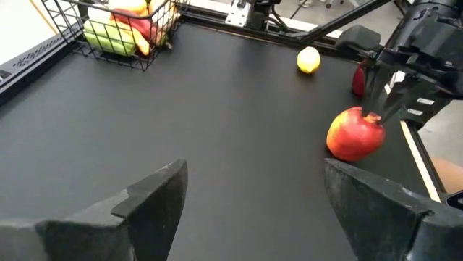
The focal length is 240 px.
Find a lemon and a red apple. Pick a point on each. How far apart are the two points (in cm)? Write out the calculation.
Lemon: pixel (309, 55), depth: about 53.3 cm
Red apple: pixel (356, 133), depth: about 35.3 cm
Gap across the image: about 17.7 cm
Depth gap = 53.3 - 35.3 = 18.0 cm
Distance = sqrt(gap across the image^2 + depth gap^2) = sqrt(17.7^2 + 18.0^2) = 25.2 cm
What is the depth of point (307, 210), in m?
0.329
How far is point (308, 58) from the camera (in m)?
0.532
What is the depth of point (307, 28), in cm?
70.9
